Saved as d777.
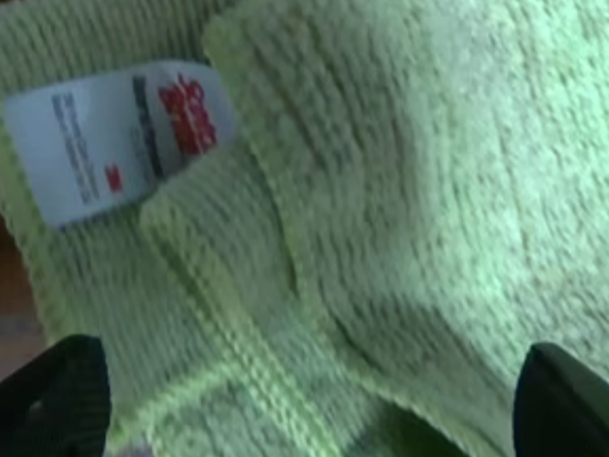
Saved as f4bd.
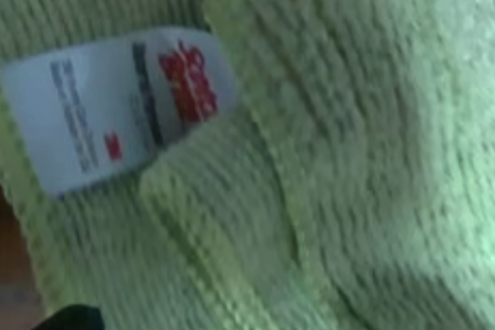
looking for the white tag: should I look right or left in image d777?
left
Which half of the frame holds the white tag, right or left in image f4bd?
left
